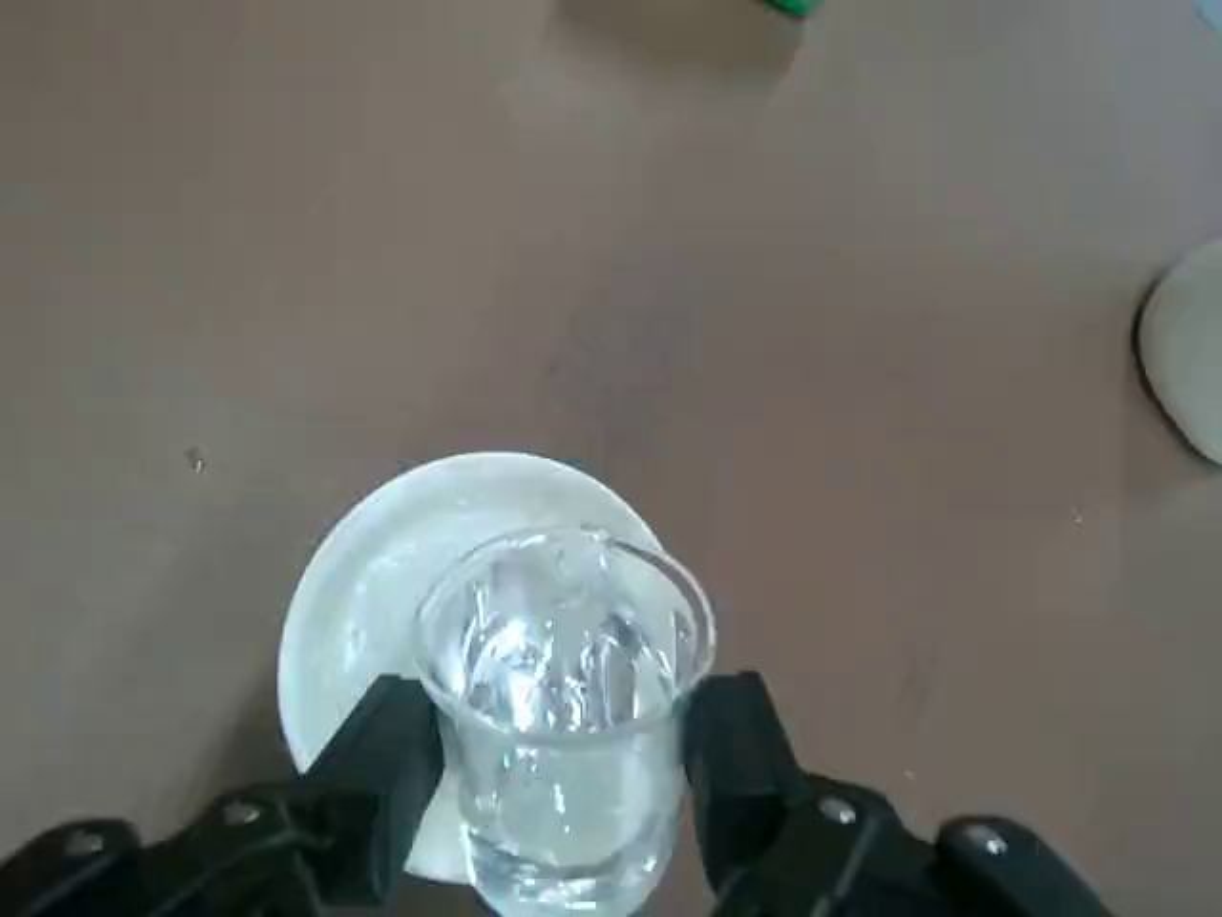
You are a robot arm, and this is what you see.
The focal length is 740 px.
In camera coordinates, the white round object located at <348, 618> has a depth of 22.8 cm.
